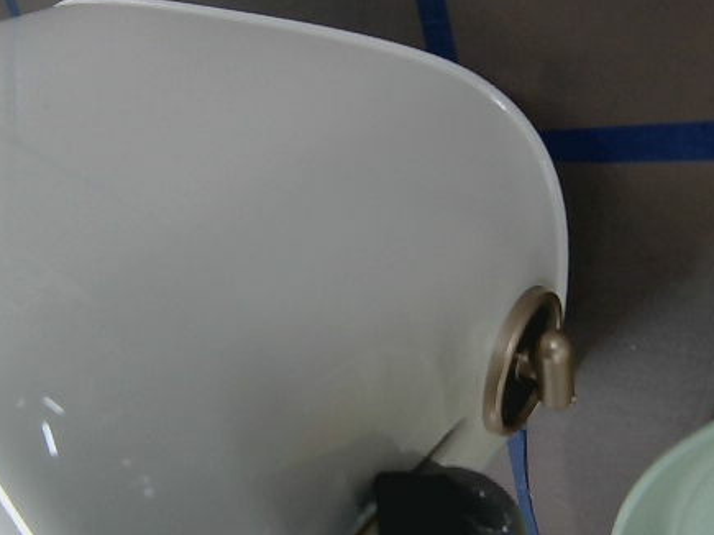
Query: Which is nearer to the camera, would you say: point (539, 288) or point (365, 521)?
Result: Point (365, 521) is nearer the lens.
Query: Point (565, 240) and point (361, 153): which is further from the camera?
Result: point (565, 240)
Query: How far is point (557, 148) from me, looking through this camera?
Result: Approximately 21.1 centimetres.
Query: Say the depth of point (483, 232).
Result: Its depth is about 17.6 centimetres.
